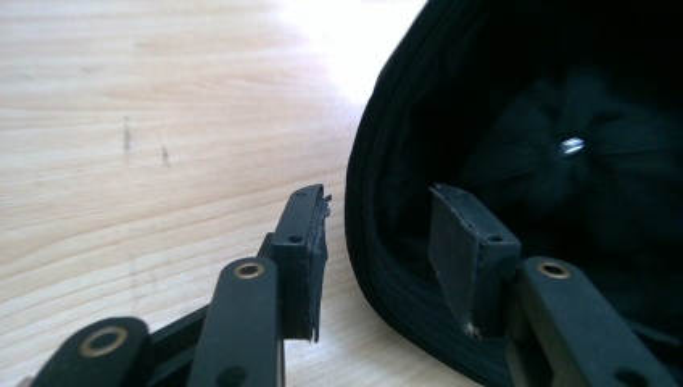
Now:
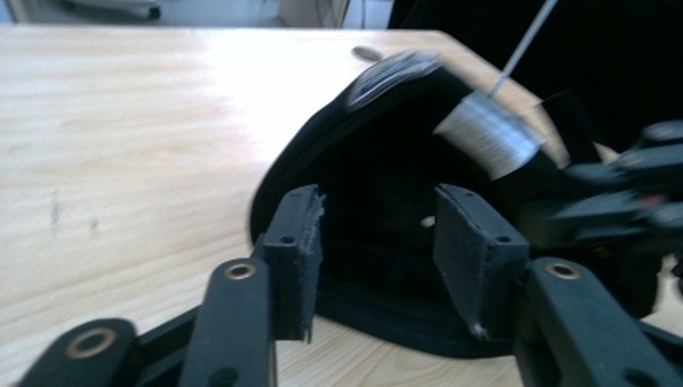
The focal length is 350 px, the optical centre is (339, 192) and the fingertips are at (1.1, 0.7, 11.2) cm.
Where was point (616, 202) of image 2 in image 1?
out of view
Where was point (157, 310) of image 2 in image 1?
[226, 256]
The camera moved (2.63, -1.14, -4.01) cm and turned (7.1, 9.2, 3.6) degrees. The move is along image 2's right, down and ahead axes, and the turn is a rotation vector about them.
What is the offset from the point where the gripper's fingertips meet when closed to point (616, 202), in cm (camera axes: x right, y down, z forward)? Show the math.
In image 1: out of view, so can't triangulate
Estimated depth ≈ 13.0 cm
Right of the camera = (x - centre x) · depth / focal length = (616 - 339) · 13.0 / 350 = 10.3 cm
Down from the camera = (y - centre y) · depth / focal length = (202 - 192) · 13.0 / 350 = 0.4 cm
Offset = (right, down, depth) - fingertips = (10.3, 0.4, 13.0) - (1.1, 0.7, 11.2) = (9.2, -0.3, 1.8) cm
Between the fingers? no
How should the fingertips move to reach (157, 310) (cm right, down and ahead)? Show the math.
In image 1: (226, 256)
Lens distortion: small, but the parallax is too slight for a reliable depth
Estimated depth ≈ 20.3 cm
Right of the camera ≈ -10.7 cm
Down from the camera ≈ 6.9 cm
Offset = (right, down, depth) - fingertips = (-10.7, 6.9, 20.3) - (1.1, 0.7, 11.2) = (-11.8, 6.2, 9.1) cm
Between the fingers? no
